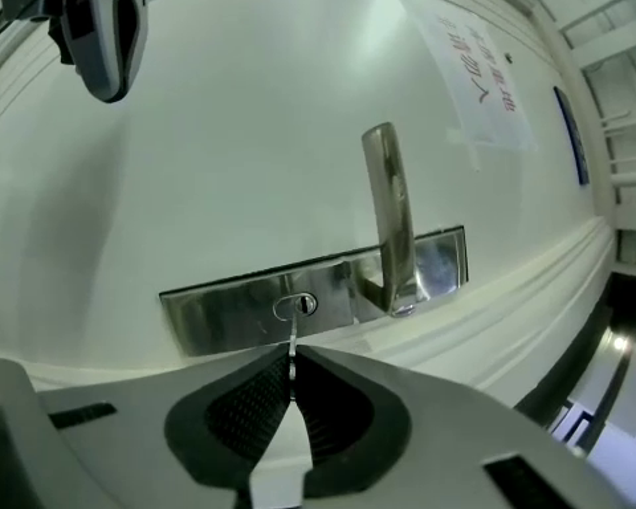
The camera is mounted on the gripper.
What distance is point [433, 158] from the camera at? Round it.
Roughly 0.20 m.

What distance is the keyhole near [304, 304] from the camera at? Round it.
Roughly 0.18 m.

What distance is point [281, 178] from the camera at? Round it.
Roughly 0.18 m.

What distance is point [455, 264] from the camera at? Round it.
Roughly 0.22 m.

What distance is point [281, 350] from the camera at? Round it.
Roughly 0.10 m.

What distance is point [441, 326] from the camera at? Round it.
Roughly 0.20 m.

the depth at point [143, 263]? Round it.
Depth: 0.16 m.

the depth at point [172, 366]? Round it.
I'd estimate 0.17 m.

